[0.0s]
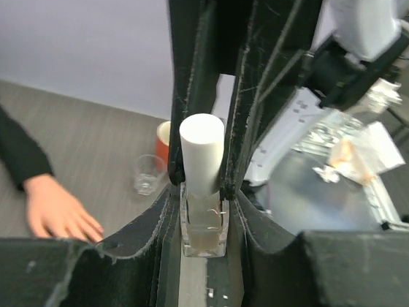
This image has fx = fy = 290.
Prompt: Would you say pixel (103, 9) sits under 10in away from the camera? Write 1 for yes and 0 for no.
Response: 0

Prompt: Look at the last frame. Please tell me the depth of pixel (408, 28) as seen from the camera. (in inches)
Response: 29in

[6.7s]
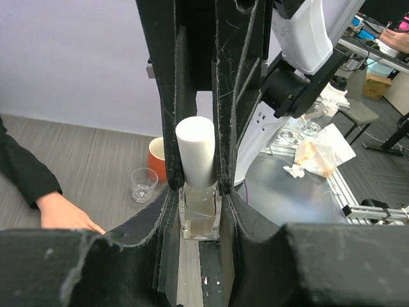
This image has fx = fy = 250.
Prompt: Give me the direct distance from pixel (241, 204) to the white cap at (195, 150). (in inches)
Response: 1in

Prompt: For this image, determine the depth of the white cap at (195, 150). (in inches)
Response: 4in

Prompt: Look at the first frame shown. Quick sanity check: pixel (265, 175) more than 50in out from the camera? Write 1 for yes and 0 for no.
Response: 0

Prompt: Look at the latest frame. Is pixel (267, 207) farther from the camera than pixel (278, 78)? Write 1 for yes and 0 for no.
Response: 1

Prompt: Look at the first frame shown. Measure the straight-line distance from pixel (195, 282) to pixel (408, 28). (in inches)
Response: 32in

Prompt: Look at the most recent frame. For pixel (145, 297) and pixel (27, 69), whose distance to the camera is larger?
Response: pixel (27, 69)

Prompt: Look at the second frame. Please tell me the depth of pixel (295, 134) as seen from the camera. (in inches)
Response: 39in

